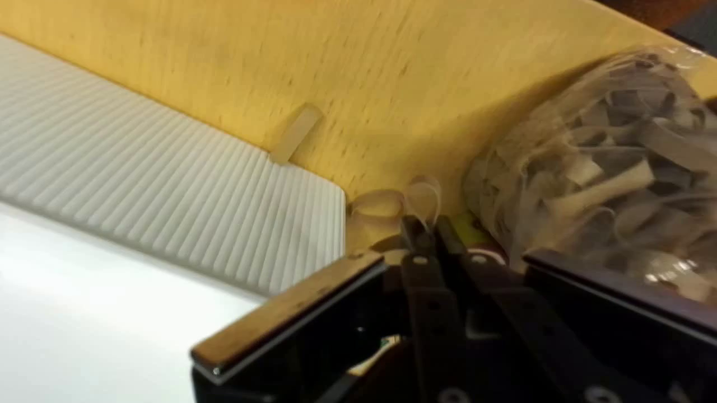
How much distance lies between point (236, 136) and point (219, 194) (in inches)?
3.33

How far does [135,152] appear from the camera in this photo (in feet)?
0.834

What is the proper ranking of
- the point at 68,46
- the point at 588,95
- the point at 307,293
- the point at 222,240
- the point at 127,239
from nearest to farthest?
the point at 307,293, the point at 127,239, the point at 222,240, the point at 588,95, the point at 68,46

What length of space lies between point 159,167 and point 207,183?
2.9 cm

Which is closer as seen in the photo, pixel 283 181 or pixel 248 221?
pixel 248 221

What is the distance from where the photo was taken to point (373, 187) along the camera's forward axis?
351mm

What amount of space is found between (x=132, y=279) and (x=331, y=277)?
0.474ft

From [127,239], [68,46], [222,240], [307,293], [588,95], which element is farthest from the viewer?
[68,46]

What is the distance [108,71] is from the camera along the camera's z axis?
306 millimetres

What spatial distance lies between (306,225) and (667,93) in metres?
0.228

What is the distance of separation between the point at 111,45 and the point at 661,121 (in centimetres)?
35.3

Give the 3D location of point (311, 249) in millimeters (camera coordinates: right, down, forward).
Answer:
(-29, 31, 262)

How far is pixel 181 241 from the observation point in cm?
21.5

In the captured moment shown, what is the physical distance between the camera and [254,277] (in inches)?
8.56

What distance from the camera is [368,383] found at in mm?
80

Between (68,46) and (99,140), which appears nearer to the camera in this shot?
(99,140)

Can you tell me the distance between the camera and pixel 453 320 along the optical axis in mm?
90

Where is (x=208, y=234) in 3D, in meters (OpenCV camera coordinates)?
(-0.083, 0.018, 0.228)

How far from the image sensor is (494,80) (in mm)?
293

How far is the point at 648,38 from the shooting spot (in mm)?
274

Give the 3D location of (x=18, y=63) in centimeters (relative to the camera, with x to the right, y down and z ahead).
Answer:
(-22.4, -9.1, 27.1)

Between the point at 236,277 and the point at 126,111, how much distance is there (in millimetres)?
158

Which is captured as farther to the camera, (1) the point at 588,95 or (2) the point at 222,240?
(1) the point at 588,95
